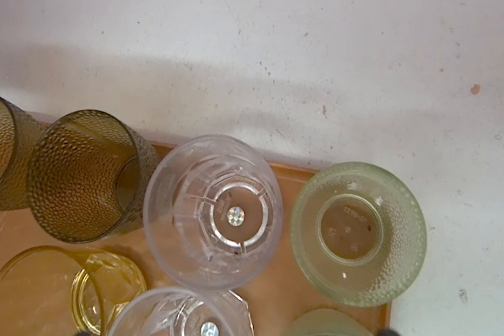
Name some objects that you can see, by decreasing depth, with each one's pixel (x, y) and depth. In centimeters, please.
- clear plastic cup: [214, 218]; 33.0 cm
- amber textured cup: [90, 173]; 32.2 cm

